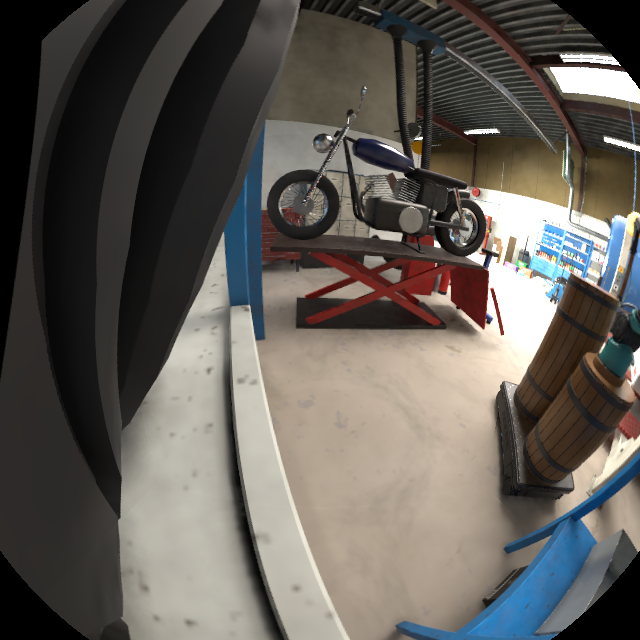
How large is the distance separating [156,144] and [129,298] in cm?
5.5

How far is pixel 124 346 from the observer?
0.250 ft

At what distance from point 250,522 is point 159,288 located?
15.3 cm

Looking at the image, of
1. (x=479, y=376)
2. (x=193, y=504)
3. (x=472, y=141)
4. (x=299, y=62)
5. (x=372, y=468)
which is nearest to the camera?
(x=193, y=504)

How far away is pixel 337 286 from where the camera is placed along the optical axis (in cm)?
243.6

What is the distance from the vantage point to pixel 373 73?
2.575 m

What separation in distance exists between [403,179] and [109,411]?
2.178 m

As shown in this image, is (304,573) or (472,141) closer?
(304,573)

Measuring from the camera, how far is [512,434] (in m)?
0.897

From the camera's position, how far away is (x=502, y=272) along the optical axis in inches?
208.90

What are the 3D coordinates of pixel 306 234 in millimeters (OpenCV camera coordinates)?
(-111, -705, 1873)

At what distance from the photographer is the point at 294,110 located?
107.43 inches

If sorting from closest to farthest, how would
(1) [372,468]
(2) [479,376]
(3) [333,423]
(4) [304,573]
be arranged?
(4) [304,573]
(1) [372,468]
(3) [333,423]
(2) [479,376]

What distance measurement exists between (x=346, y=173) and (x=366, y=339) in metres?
2.500

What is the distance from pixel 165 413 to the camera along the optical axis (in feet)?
0.663

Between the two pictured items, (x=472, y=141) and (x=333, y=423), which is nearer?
(x=333, y=423)

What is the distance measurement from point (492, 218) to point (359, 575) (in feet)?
35.076

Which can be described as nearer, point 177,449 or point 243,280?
point 177,449

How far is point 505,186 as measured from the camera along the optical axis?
6.136 metres

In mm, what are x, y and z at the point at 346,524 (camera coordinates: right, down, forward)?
(109, 840, 719)

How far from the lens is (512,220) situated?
6279mm

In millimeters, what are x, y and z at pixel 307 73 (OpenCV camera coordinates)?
(-205, -4041, 2387)

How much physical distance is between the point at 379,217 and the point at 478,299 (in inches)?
53.81
